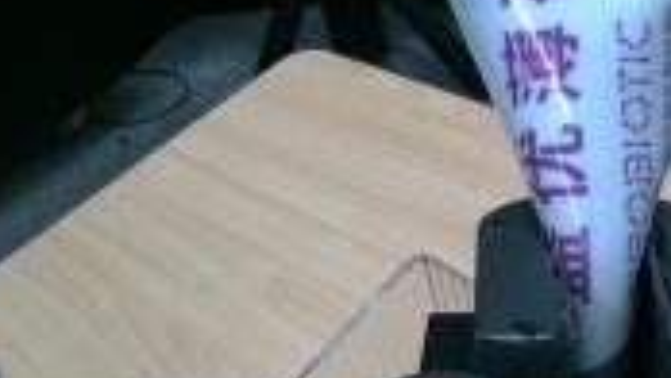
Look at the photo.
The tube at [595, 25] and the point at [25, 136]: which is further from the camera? point at [25, 136]
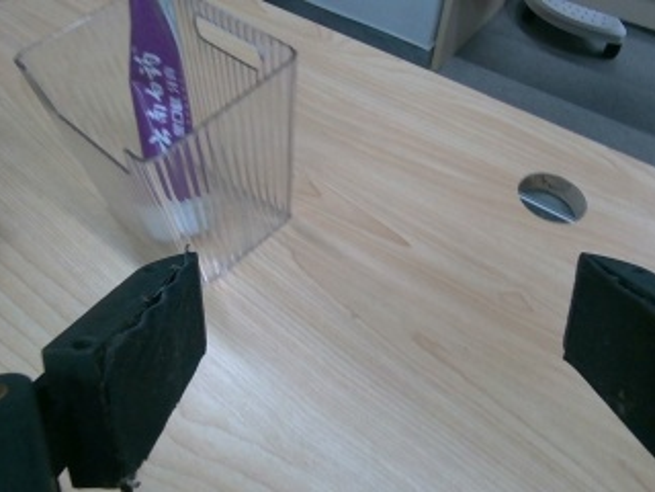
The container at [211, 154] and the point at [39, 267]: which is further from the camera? point at [39, 267]
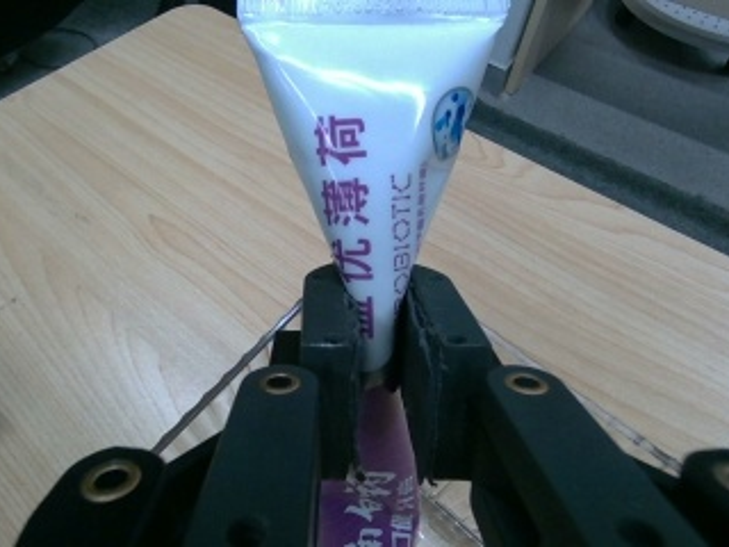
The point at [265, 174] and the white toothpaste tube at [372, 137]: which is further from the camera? point at [265, 174]
